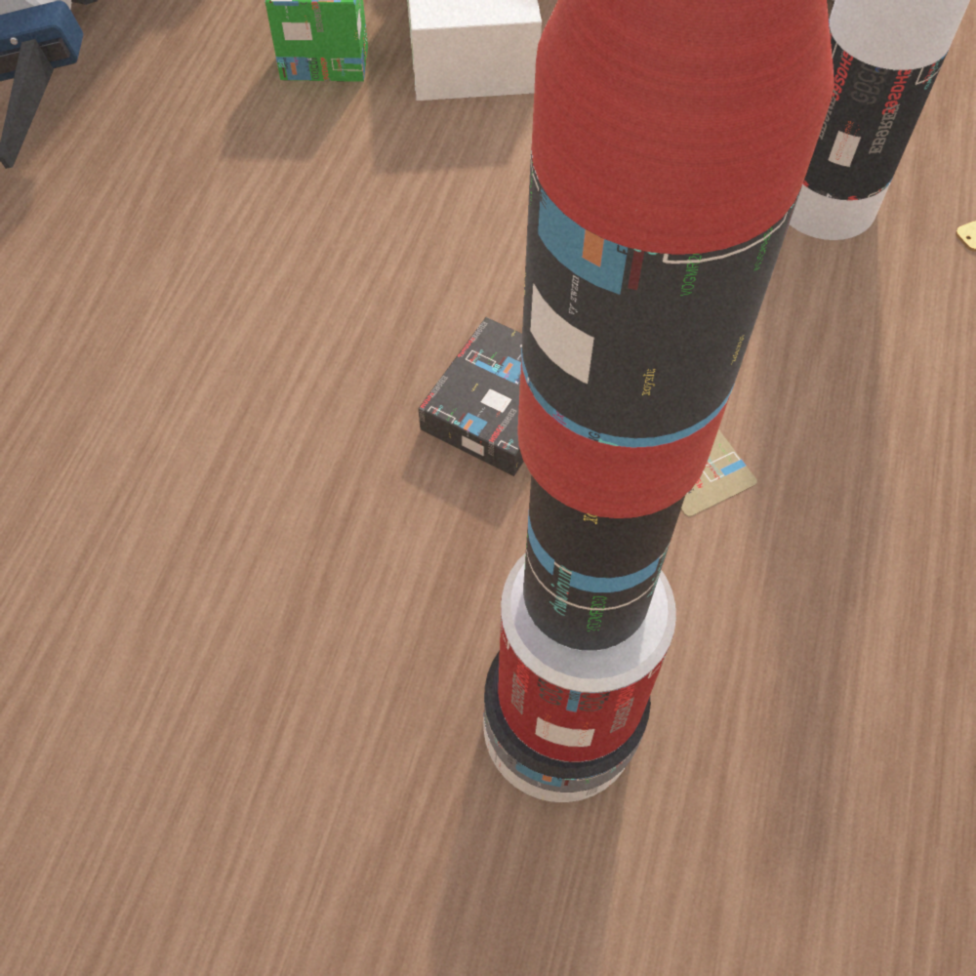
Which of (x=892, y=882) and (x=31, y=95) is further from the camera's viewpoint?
(x=31, y=95)

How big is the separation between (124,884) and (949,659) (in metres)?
0.477

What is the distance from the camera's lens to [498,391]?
2.286 ft

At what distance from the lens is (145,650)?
0.637m

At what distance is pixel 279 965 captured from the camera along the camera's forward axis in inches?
21.74

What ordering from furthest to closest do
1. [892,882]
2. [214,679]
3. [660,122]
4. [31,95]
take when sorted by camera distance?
[31,95] > [214,679] > [892,882] > [660,122]

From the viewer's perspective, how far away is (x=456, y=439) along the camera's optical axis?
2.288 feet

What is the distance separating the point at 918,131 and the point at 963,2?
222 millimetres

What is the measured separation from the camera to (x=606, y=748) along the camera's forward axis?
0.519m

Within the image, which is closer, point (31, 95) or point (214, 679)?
point (214, 679)

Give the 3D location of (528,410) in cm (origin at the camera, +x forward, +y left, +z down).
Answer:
(30.9, -1.2, -2.2)

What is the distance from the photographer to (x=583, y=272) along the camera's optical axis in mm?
239

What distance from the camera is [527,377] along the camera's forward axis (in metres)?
0.297

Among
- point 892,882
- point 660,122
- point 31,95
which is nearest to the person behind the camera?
point 660,122

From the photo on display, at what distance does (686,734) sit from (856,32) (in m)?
0.433

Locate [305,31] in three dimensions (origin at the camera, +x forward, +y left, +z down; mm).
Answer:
(840, 141, -352)

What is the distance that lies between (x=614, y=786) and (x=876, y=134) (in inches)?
17.74

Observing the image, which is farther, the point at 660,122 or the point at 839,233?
the point at 839,233

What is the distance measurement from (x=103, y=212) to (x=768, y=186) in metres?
0.701

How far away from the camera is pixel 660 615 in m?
0.454

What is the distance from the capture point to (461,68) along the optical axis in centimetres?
84.6

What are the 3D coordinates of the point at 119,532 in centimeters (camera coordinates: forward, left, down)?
(67.5, 22.9, 2.8)

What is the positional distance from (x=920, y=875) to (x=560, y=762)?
21.0 centimetres
